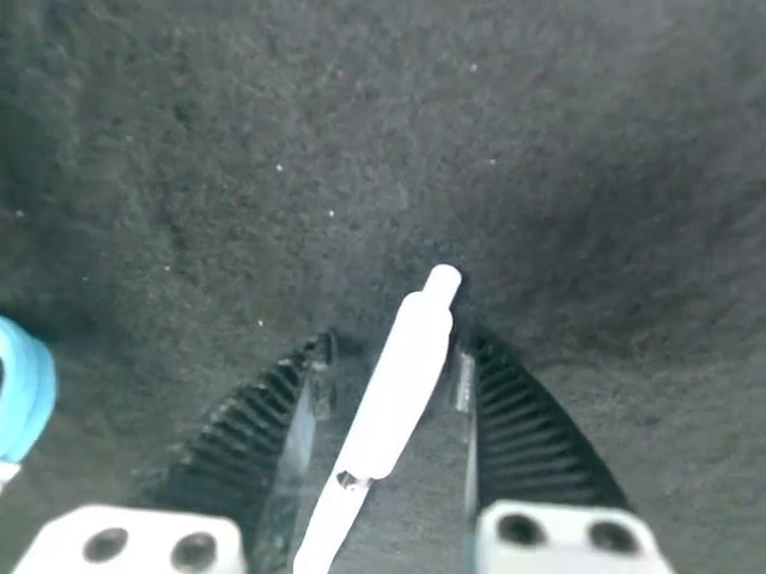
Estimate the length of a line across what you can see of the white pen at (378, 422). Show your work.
Real size ≈ 1.5 cm
Opposite edges: (357, 413), (411, 436)
Apparent size = √((411 − 357)² + (436 − 413)²) = 59 px
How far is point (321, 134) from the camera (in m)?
0.09
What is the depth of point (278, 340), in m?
0.12
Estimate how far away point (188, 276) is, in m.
0.11
